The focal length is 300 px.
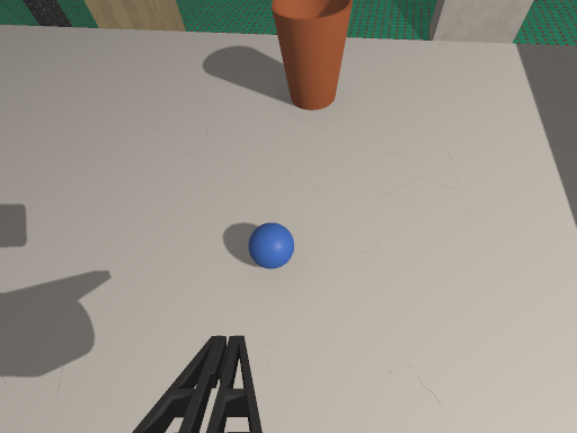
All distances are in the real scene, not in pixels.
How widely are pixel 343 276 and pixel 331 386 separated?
0.277ft

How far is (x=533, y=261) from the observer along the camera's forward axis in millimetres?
257

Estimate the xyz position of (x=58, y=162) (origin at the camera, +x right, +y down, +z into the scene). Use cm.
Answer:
(-28.6, -6.6, 37.6)

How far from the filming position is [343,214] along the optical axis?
0.299m

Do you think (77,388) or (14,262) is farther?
(14,262)

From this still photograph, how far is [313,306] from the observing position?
0.819ft

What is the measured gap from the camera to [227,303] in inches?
10.10

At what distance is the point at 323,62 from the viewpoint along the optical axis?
13.37 inches

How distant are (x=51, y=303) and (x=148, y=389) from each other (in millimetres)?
126

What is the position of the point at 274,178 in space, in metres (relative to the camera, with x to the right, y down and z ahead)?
(-0.015, -0.042, 0.334)

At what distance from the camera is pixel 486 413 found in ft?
0.657

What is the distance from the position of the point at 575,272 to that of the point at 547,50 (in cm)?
36.5

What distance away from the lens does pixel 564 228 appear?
10.73 inches

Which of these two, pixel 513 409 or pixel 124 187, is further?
pixel 124 187

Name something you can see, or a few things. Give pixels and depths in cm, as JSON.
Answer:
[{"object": "ball", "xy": [271, 245], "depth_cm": 24.3}, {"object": "cup", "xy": [312, 47], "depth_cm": 32.3}]

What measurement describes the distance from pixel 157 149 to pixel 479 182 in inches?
14.46

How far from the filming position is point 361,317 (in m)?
0.242
